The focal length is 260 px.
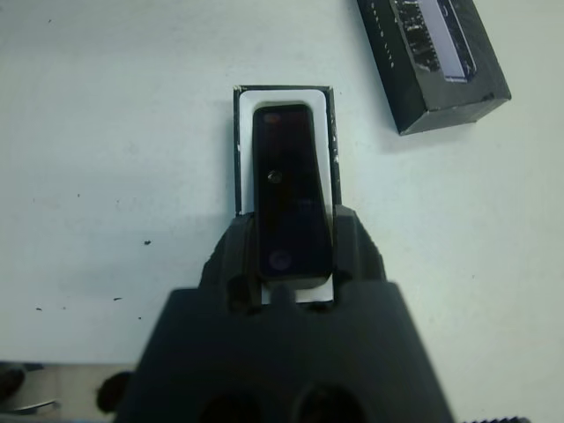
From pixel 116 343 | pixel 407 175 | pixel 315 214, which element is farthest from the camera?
pixel 407 175

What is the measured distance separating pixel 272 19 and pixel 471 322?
0.681 ft

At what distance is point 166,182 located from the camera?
135 mm

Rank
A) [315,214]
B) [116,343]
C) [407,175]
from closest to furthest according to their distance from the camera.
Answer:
[315,214] → [116,343] → [407,175]

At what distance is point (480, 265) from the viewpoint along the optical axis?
0.488 ft

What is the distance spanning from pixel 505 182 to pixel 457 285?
71 millimetres

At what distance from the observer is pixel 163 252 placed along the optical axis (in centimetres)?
13.1

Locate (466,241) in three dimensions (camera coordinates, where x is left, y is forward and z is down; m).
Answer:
(-0.101, 0.150, 0.009)

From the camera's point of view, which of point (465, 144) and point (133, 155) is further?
point (465, 144)

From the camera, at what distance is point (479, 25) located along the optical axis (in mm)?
139

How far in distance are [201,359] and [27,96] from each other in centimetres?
17.6

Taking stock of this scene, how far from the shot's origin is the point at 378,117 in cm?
15.4

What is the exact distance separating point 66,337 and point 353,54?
0.707ft

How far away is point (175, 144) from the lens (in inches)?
5.46

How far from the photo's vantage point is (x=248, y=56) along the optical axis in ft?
0.491

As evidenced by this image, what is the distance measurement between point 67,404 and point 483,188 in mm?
245

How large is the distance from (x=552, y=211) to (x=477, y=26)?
11.8 centimetres

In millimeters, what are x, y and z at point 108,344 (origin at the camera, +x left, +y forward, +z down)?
(86, 123, 56)

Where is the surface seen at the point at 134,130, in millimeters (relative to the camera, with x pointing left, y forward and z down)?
(82, 137, -50)

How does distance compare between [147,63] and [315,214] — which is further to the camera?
[147,63]

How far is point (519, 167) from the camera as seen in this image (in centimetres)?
16.0

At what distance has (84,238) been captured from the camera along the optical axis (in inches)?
5.02

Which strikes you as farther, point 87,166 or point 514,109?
point 514,109
